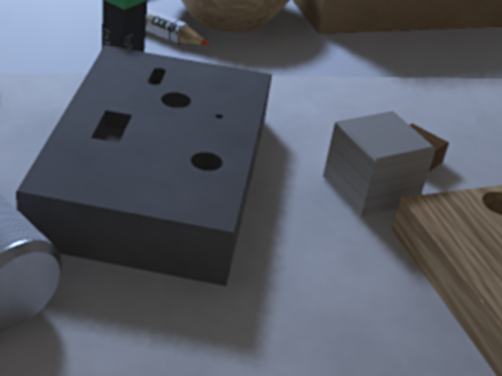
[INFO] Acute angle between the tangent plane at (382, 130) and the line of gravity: 90 deg
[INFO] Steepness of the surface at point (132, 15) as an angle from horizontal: 90 deg
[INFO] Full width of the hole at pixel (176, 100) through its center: 2 centimetres
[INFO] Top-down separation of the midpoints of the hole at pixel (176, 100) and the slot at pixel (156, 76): 3 centimetres
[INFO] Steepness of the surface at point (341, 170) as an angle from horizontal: 90 deg
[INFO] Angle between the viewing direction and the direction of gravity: 54 deg
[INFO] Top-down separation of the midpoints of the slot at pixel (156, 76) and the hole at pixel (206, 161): 10 centimetres
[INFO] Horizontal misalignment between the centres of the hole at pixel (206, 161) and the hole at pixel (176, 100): 7 centimetres
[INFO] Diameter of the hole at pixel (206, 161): 2 centimetres
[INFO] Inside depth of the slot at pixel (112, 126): 1 centimetre
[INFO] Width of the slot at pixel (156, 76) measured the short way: 1 centimetre
